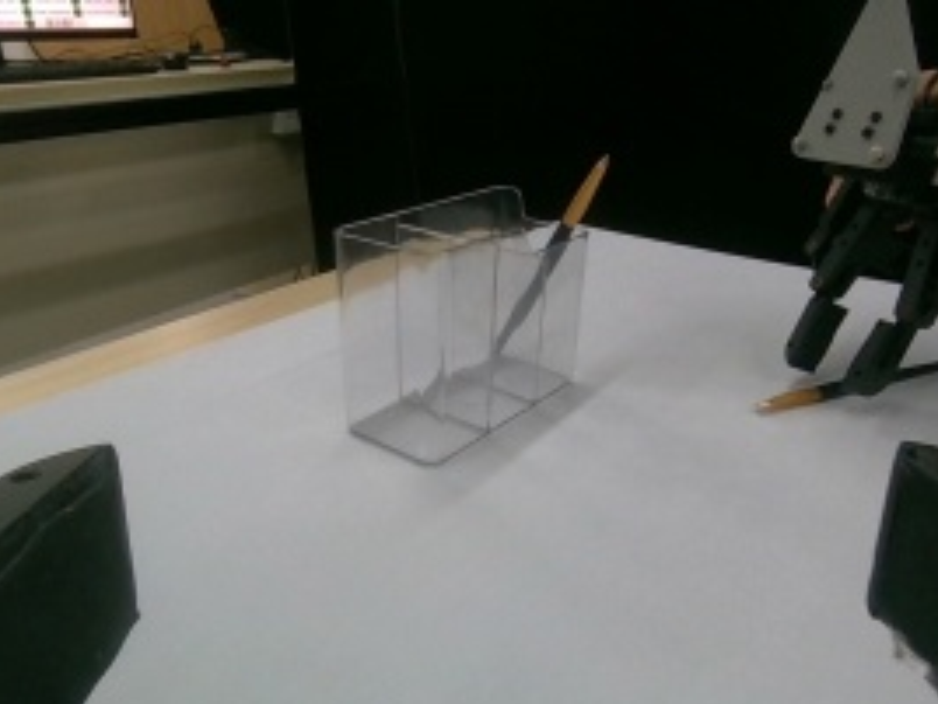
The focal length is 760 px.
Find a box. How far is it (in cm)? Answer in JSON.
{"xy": [463, 271], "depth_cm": 31.7}
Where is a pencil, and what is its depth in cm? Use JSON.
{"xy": [827, 394], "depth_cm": 40.5}
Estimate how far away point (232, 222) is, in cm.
185.9
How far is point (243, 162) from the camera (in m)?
1.832
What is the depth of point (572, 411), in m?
0.398
